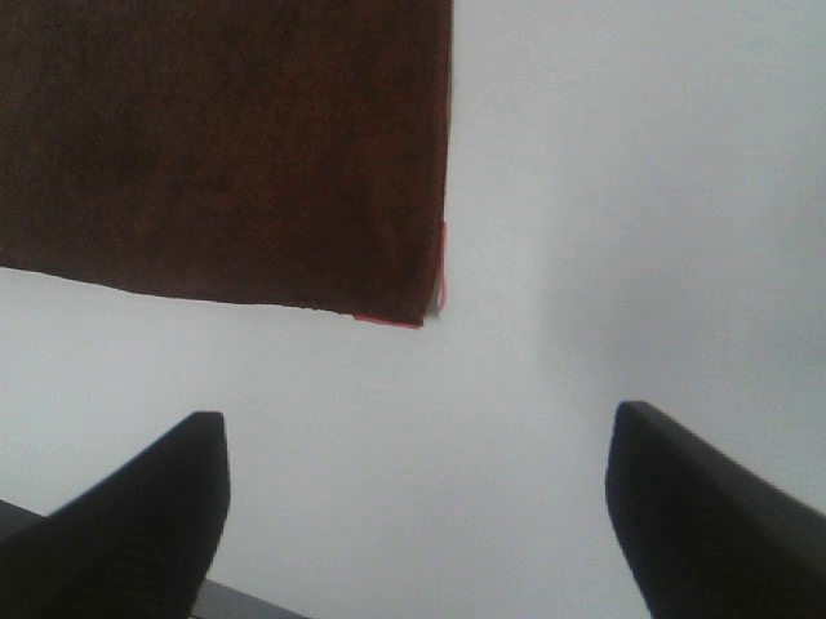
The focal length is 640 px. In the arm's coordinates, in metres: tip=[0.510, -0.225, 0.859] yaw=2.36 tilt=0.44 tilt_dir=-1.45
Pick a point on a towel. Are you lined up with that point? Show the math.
Towel: at (221, 142)
Going straight down, the gripper lands at: (520, 346)
Offset right in the image ≈ -0.128 m
Offset up in the image ≈ 0.076 m
Image right, in the arm's axes = (cos(yaw), sin(yaw)) = (cos(2.36), sin(2.36)) = (-0.710, 0.704)
Image up, in the arm's axes = (-sin(yaw), cos(yaw)) = (-0.704, -0.710)
Move = offset right · image right + offset up · image up = -0.128 · (-0.710, 0.704) + 0.076 · (-0.704, -0.710) = (0.037, -0.144) m
Target = tip + move = (0.510, -0.225) + (0.037, -0.144) = (0.547, -0.369) m
Distance to move = √(0.037² + (-0.144)²) = 0.149 m
Lined up (within 0.02 m)? 0.149 ≥ 0.02, so no
